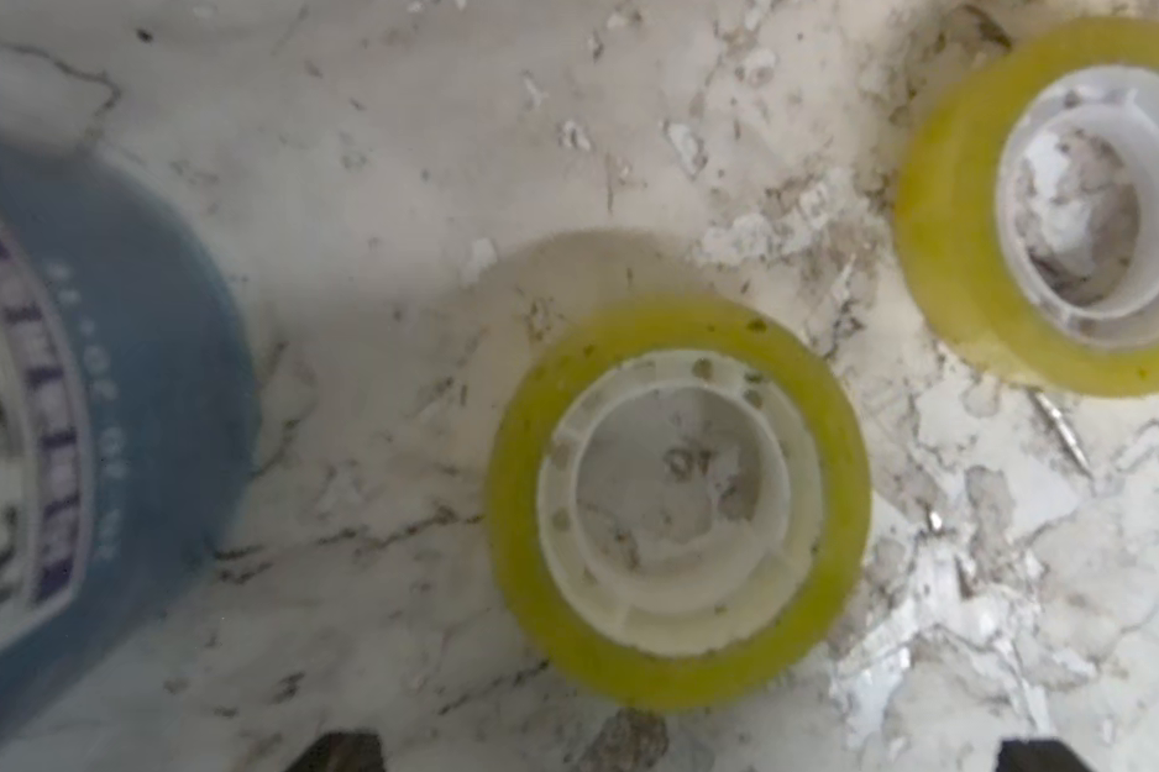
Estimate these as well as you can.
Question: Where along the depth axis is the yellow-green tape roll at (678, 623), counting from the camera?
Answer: about 10.8 cm

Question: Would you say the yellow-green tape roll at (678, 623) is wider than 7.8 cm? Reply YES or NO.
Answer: NO

